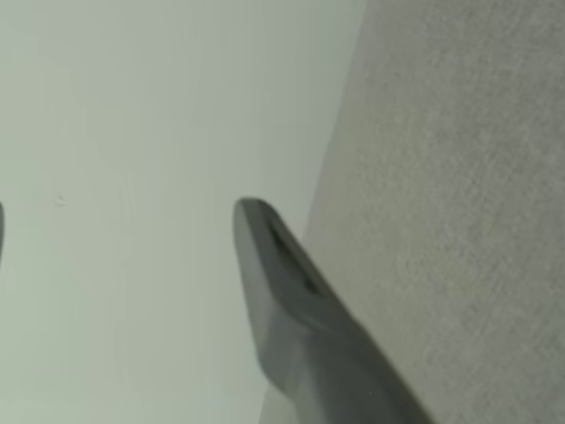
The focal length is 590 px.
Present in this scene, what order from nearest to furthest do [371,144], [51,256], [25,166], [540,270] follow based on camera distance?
1. [540,270]
2. [371,144]
3. [25,166]
4. [51,256]

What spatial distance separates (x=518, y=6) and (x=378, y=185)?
0.136 metres

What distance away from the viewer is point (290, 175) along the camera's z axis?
725mm

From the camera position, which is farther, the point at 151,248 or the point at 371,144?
the point at 151,248

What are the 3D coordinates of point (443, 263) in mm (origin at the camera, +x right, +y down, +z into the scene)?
(69, 23, 291)

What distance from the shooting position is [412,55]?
1.071 feet

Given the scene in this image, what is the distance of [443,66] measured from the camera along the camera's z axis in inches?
11.64

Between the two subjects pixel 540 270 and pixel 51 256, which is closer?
pixel 540 270

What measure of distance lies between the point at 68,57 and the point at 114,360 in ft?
1.632

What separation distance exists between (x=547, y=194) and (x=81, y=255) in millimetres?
630

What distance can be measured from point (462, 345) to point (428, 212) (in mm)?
63

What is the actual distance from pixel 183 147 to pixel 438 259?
1.420 ft

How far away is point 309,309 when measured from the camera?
0.085m

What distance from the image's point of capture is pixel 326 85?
2.170 feet

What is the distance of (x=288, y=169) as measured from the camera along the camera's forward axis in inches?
28.34

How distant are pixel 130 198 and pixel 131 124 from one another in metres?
0.105

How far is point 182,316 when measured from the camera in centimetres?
84.3

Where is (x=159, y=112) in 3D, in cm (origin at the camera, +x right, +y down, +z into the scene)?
(-13.5, -11.3, 64.3)

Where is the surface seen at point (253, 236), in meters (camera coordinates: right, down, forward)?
(-0.005, 0.004, 0.098)

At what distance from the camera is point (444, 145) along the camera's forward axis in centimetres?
29.3

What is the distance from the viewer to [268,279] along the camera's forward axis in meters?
0.089

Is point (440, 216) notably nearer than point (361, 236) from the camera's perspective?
Yes

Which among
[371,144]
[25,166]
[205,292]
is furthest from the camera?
[205,292]
